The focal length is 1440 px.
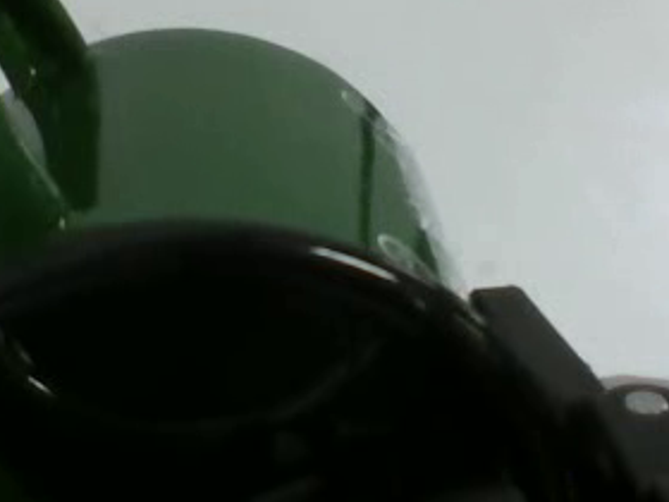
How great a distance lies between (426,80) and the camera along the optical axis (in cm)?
49.8

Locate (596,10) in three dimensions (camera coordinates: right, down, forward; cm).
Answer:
(9.9, -9.1, 55.4)

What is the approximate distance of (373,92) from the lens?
1.596ft

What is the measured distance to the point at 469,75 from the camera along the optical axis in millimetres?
508

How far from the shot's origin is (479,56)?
1.690 feet

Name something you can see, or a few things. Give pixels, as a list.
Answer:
- green mug (185, 276)

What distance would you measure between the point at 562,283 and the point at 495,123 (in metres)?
0.07

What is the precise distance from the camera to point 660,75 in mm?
546

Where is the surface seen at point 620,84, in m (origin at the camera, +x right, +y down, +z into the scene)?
(0.103, -0.061, 0.533)

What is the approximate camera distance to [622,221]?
1.617 feet

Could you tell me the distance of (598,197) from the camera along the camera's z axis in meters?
0.49

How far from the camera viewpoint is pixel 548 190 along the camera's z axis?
1.605ft
